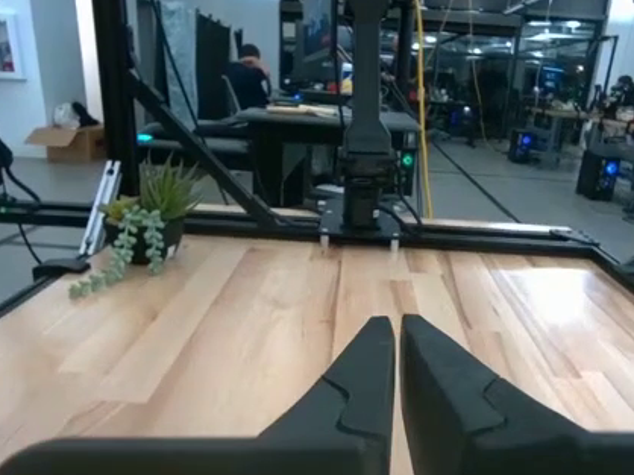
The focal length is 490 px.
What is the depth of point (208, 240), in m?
0.74
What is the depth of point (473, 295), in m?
0.61
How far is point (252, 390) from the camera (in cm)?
40.0
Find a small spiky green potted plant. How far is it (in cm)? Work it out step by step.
Position in the image: (144, 219)
Edge pixels: (105, 218), (172, 251)
Size in pixels = sqrt((172 - 105)**2 + (251 - 218)**2) = 75 px
Actual size ~ 8.9 cm
Distance = focal length * actual size / size in pixels = 490 * 8.9 / 75 = 58.1 cm
